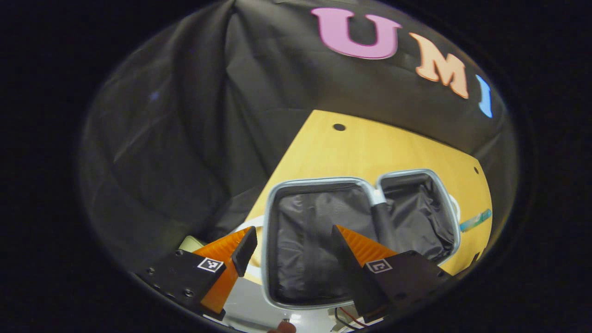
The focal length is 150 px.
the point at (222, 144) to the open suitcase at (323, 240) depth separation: 44.1 cm
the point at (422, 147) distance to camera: 43.9 cm
